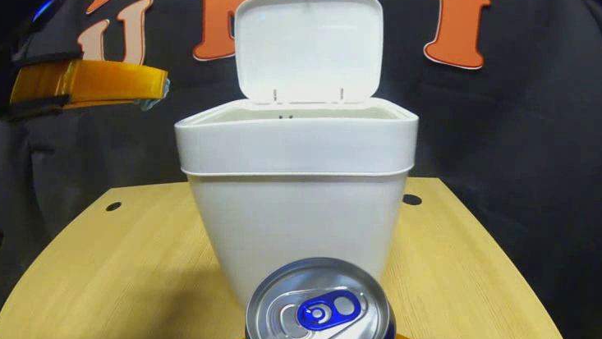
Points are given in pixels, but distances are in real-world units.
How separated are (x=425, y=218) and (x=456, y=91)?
36.6 cm

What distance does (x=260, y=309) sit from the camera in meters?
0.096

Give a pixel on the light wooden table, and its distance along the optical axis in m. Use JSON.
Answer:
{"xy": [121, 291], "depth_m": 0.331}

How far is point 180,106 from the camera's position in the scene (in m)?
0.607

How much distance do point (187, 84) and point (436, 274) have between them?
690 millimetres

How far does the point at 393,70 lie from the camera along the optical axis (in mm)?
534

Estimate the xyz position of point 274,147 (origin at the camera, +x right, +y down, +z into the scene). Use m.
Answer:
(-0.018, -0.018, 0.181)

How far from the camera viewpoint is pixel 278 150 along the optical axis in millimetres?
182

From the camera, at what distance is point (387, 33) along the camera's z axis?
479 mm

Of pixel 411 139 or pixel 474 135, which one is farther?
pixel 474 135

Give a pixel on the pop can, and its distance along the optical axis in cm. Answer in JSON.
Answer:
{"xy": [319, 322], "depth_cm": 8.9}

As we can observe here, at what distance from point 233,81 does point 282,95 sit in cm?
26.9

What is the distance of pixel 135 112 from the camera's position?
616mm

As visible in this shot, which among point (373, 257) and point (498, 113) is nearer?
point (373, 257)

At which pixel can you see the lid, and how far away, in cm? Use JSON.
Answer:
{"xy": [308, 45], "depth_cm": 31.7}

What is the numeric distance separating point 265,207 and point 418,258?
330 millimetres

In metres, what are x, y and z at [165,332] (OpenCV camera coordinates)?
(-0.199, 0.239, 0.262)

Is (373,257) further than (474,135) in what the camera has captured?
No

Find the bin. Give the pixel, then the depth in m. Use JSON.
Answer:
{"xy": [295, 168], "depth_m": 0.185}

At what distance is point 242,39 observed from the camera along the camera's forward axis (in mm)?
320

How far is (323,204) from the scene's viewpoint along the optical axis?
197mm
